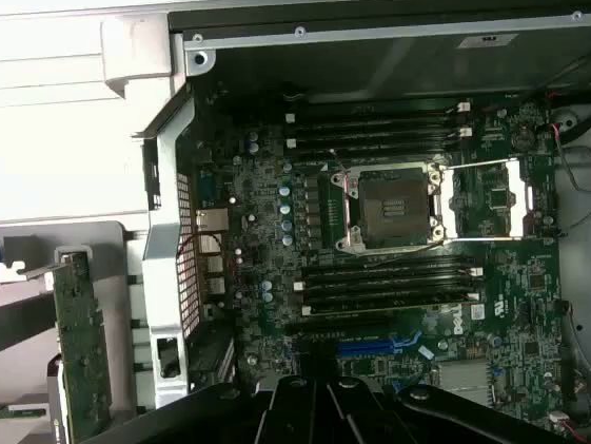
Input: Which is nearest the camera out of the surface at [235, 412] and the surface at [456, 216]?
A) the surface at [235, 412] B) the surface at [456, 216]
Output: A
Input: Let me check the distance from the surface at [235, 412] to the surface at [162, 120].
A) 6.3 inches B) 13.8 inches C) 2.9 inches D) 30.1 inches
Output: A
Input: Need depth of the surface at [162, 120] from the camera.
A) 14.1 inches B) 8.3 inches
Output: B
Input: Please report the distance between the lens and the surface at [451, 115].
A) 34.3 inches B) 13.7 inches C) 21.7 inches
Output: B
Input: Which is more close to camera, the surface at [503, 239] or the surface at [357, 32]?
A) the surface at [503, 239] B) the surface at [357, 32]
Output: B
Input: Need depth of the surface at [391, 186] from the camera.
A) 27.5 inches B) 13.9 inches
Output: B
Input: Estimate, in the real 3D scene, the distance from the surface at [451, 115] to the surface at [391, 186].
A) 1.5 inches B) 0.7 inches C) 0.3 inches D) 3.0 inches
Output: D
